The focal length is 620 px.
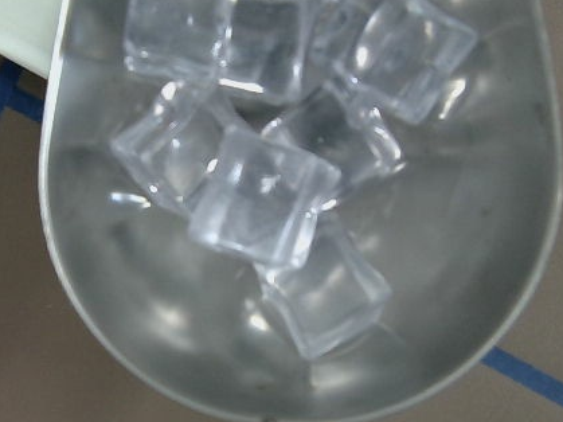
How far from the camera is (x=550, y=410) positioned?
0.295 metres

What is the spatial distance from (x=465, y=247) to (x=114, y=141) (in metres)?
0.073

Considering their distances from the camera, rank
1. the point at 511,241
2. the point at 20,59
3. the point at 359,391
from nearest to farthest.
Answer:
the point at 359,391 < the point at 511,241 < the point at 20,59

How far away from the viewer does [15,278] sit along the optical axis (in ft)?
0.909

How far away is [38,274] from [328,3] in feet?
0.661

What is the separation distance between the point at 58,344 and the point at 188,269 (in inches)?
7.19

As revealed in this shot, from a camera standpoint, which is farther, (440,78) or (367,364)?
(440,78)

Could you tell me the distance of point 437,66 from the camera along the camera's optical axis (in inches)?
5.35

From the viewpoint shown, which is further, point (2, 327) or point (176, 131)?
point (2, 327)

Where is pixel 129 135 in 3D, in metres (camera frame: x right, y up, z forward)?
(-0.031, 0.016, 0.127)

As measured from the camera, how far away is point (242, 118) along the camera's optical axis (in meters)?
0.132

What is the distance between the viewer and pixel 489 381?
0.293m

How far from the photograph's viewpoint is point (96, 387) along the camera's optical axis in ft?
0.925

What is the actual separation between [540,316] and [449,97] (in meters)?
0.191

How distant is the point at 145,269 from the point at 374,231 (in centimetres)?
4.7

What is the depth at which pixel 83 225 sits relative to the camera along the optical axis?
122 millimetres

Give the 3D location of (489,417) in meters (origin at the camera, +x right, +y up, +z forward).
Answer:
(0.097, -0.097, 0.294)

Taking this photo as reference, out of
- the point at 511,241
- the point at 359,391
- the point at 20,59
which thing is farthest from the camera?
the point at 20,59

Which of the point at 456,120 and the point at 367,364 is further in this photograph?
the point at 456,120

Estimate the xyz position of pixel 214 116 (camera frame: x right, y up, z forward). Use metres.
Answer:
(-0.014, 0.020, 0.131)

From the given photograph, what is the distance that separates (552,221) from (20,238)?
0.221m

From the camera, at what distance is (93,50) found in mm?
122

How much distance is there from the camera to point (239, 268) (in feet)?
0.418
